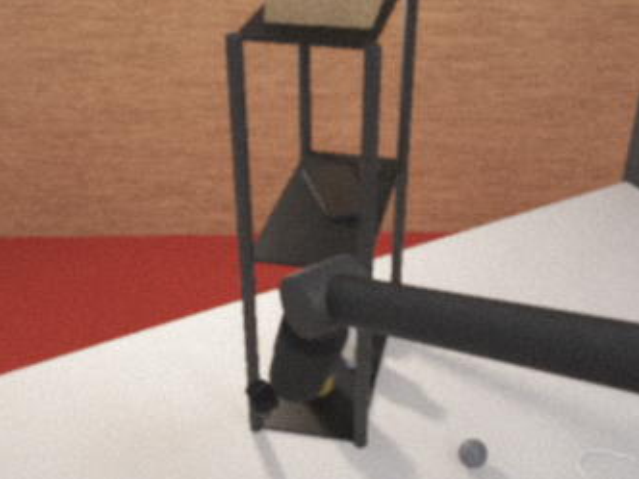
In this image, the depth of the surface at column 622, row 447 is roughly four feet.
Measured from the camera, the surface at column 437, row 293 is two feet away.
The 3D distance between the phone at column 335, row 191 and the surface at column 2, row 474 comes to two feet.
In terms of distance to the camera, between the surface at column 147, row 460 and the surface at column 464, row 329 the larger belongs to the surface at column 147, row 460.
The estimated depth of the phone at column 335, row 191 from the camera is four feet.
